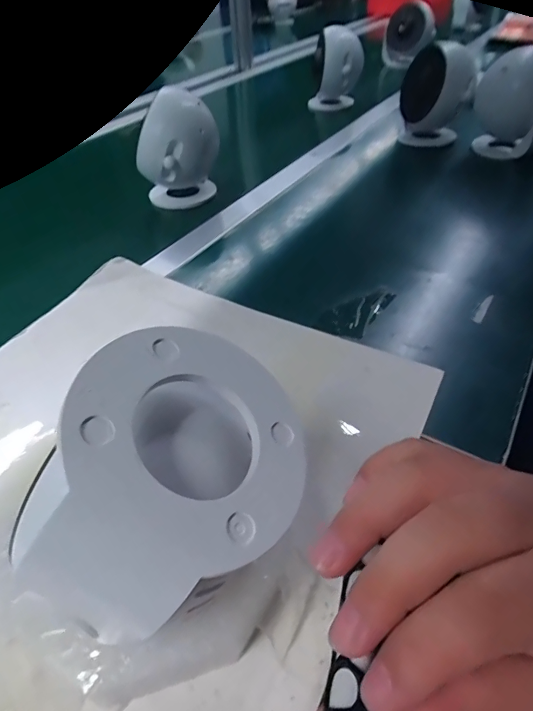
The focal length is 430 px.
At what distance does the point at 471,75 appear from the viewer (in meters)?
0.571

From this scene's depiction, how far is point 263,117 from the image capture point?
114.9 cm

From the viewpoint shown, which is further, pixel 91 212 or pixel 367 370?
pixel 91 212

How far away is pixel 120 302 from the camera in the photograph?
0.411m

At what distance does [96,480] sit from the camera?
134 mm

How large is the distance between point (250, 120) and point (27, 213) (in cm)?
79.5

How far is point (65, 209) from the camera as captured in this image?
58.1 centimetres

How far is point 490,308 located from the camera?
39.4cm

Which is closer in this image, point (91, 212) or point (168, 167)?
point (168, 167)

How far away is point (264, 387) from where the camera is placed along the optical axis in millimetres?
186

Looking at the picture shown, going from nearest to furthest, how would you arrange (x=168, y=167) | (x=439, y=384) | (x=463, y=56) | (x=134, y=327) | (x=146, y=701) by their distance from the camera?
(x=146, y=701), (x=439, y=384), (x=134, y=327), (x=168, y=167), (x=463, y=56)

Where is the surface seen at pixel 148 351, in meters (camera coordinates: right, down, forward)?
(-0.045, -0.001, 0.166)

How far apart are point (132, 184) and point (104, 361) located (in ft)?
1.630

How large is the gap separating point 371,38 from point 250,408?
1533 mm

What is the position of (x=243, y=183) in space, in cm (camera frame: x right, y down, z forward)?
(-6.8, -51.2, 128.6)

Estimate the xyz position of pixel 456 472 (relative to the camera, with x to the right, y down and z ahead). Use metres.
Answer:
(0.061, 0.037, 0.138)

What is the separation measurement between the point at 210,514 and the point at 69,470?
0.047 m

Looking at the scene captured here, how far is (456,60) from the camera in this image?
58.0cm

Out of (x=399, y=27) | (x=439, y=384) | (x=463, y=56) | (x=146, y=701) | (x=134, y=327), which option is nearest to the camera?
(x=146, y=701)

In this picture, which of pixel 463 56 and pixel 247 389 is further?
pixel 463 56

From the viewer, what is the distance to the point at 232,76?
3.654 ft

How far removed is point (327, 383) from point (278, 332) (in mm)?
67

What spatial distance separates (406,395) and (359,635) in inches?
9.17
